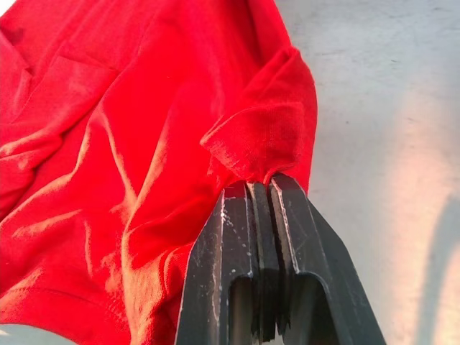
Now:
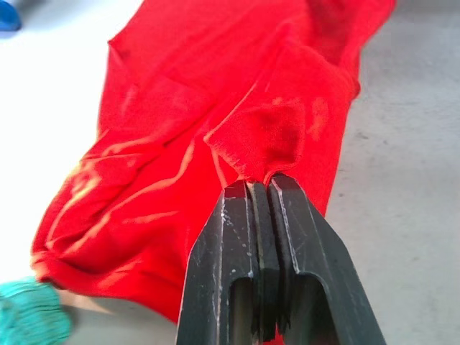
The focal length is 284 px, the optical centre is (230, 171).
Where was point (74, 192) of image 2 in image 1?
out of view
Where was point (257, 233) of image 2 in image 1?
on the gripper
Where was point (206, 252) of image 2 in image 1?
on the gripper
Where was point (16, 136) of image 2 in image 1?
out of view
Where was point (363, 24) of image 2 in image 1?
out of view
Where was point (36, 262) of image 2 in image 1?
out of view
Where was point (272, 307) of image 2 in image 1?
on the gripper
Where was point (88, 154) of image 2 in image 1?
out of view
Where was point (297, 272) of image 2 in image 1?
on the gripper
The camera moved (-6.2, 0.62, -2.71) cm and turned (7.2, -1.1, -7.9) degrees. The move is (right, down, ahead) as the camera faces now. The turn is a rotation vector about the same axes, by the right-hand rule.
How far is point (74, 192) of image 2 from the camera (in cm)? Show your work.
In image 1: out of view, so can't triangulate
Estimated depth: about 16.4 cm
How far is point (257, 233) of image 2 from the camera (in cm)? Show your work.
In image 1: it moves with the camera, so can't triangulate
Estimated depth: about 6.8 cm
